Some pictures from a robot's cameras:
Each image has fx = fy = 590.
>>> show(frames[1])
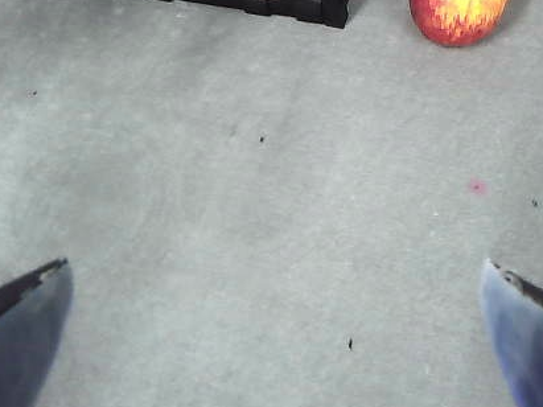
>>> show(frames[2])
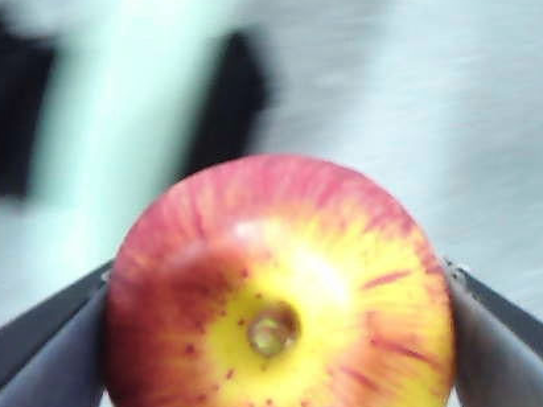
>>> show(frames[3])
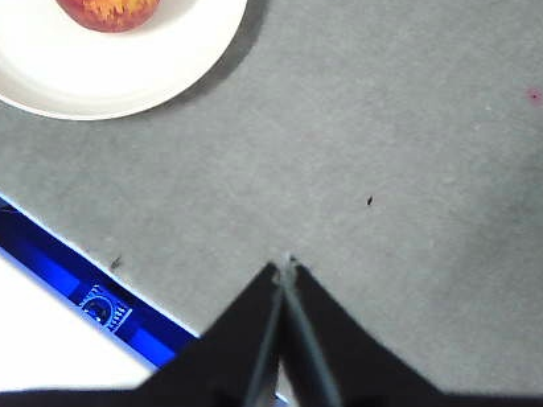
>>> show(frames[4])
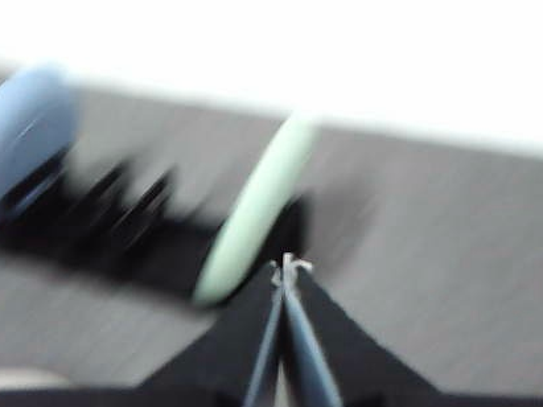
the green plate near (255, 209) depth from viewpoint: 47.0 centimetres
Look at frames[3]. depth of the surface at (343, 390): 8.1 centimetres
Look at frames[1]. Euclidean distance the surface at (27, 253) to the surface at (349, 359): 24.8 centimetres
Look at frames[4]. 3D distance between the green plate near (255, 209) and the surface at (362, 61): 41.9 centimetres
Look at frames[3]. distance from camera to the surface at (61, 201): 37.2 centimetres
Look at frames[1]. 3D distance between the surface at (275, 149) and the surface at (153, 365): 16.9 centimetres
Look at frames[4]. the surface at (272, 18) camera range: 81.8 centimetres
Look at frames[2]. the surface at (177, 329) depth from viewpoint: 10.3 centimetres
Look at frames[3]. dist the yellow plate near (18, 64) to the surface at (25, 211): 9.2 centimetres
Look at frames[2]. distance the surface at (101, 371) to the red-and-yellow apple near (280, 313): 3.8 centimetres
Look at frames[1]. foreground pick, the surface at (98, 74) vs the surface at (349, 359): The surface at (349, 359)
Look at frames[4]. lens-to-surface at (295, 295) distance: 11.2 centimetres
